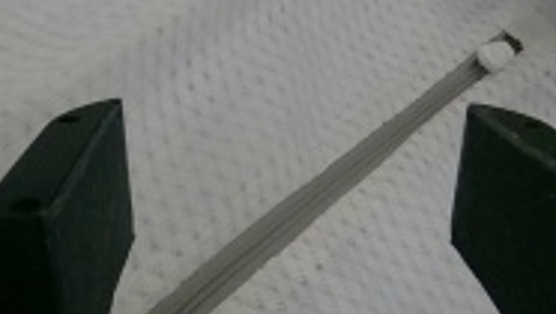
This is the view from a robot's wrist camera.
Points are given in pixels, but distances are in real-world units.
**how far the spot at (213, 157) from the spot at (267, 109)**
27 mm

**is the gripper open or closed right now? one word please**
open

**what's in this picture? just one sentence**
two dark gripper fingers are spread apart over a white textured surface with a grey strip that looks like a zipper running diagonally across it and a small white piece near its top right end.

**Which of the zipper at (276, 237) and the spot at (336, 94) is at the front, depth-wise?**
the zipper at (276, 237)

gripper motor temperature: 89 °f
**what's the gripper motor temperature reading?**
89 °f

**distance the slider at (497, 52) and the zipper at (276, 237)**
121 mm

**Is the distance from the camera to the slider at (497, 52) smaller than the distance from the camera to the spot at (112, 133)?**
no

